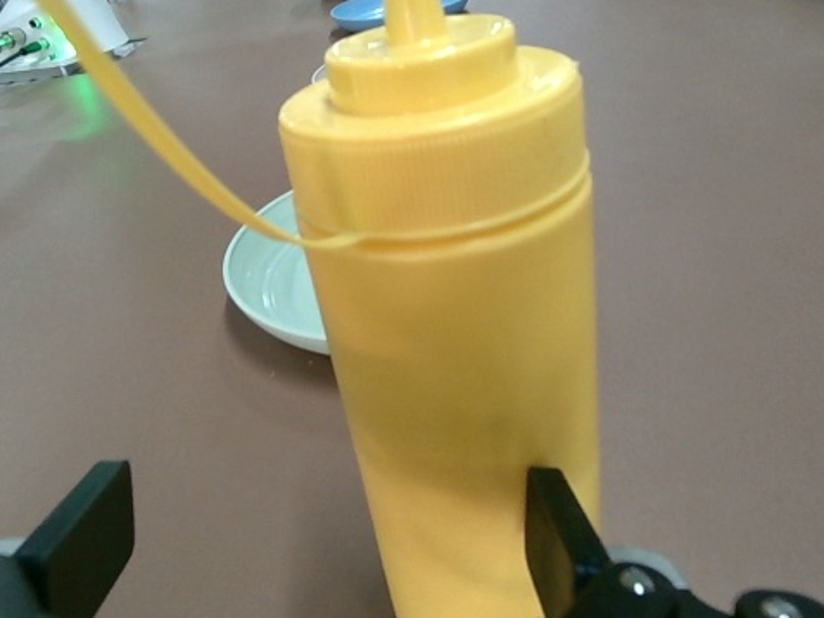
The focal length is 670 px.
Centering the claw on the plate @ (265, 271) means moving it 5.3 centimetres to the left and 1.5 centimetres up.
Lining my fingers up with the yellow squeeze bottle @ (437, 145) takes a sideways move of 1.9 centimetres to the right.
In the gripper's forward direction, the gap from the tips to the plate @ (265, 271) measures 22.7 centimetres.
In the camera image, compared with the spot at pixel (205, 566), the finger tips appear higher.
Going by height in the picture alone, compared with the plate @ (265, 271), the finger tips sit lower.
